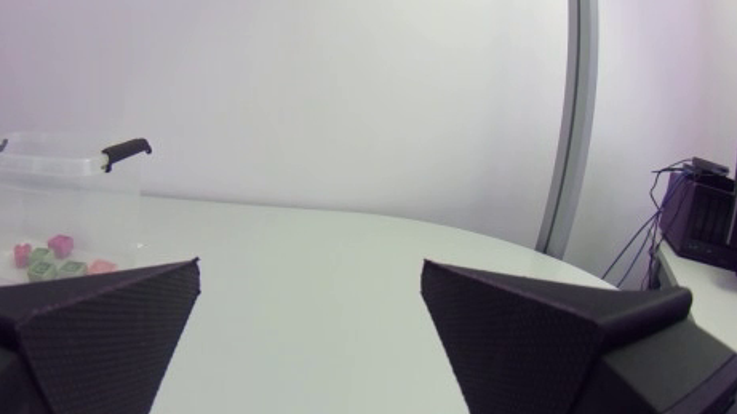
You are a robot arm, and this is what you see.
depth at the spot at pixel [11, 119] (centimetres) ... 56.6
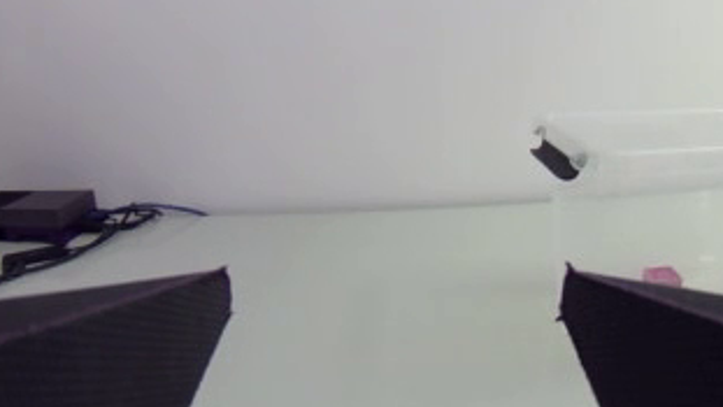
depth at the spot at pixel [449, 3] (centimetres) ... 70.4
